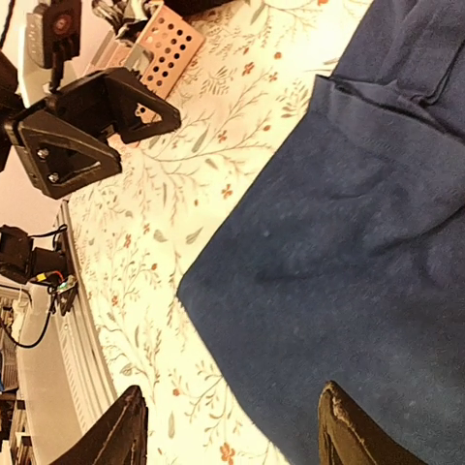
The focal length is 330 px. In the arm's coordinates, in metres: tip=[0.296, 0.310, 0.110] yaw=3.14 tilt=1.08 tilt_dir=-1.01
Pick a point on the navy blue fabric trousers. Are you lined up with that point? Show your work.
Navy blue fabric trousers: pixel (371, 266)
Going straight down, the gripper lands at: (351, 377)
Offset right in the image ≈ 0.018 m
Offset up in the image ≈ 0.054 m
Image right, in the arm's axes = (cos(yaw), sin(yaw)) = (cos(3.14), sin(3.14)) = (-1.000, 0.002)
Image up, in the arm's axes = (-sin(yaw), cos(yaw)) = (-0.002, -1.000)
Move = offset right × image right + offset up × image up = 0.018 × (-1.000, 0.002) + 0.054 × (-0.002, -1.000) = (-0.018, -0.054) m
Goal = tip + move = (0.296, 0.310) + (-0.018, -0.054) = (0.278, 0.256) m
Distance to move = √((-0.018)² + (-0.054)²) = 0.057 m
Lined up (within 0.02 m)? 0.057 ≥ 0.02, so no
